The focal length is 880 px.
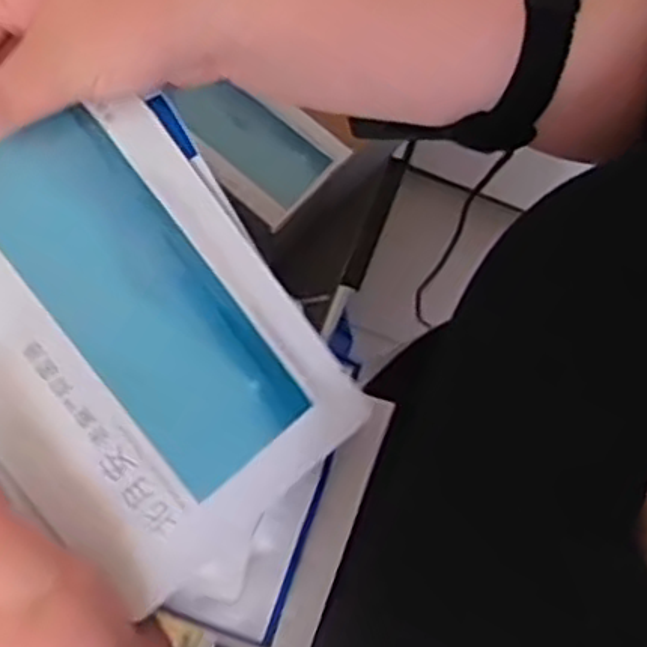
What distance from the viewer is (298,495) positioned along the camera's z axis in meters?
0.33

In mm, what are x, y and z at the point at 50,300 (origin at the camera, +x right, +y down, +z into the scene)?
(-94, -8, 300)

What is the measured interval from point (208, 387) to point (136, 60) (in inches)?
4.64

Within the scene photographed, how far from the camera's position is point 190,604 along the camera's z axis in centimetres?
31.9

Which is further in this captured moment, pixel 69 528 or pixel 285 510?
pixel 285 510

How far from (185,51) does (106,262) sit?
0.08 m

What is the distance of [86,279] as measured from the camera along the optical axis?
0.30 m

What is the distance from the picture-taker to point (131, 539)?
1.000 feet

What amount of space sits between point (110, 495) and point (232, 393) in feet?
0.18

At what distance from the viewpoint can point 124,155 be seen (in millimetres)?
311

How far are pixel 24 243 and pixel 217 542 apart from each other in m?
0.12

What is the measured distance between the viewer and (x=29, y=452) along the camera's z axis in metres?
0.30

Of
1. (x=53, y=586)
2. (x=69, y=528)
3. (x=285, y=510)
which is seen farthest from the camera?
(x=285, y=510)

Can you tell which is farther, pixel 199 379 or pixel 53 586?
pixel 199 379

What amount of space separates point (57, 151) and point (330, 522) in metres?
0.17

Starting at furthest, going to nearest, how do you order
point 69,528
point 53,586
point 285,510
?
1. point 285,510
2. point 69,528
3. point 53,586

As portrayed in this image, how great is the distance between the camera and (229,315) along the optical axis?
31.9 cm

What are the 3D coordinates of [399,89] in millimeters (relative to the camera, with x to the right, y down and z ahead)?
(30, -91, 338)

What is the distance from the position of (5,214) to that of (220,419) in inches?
4.07

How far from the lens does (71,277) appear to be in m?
0.30

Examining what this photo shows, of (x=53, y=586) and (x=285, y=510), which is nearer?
(x=53, y=586)

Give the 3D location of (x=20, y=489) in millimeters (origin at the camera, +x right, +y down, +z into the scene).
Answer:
(-102, 55, 297)

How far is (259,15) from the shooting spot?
0.30 metres
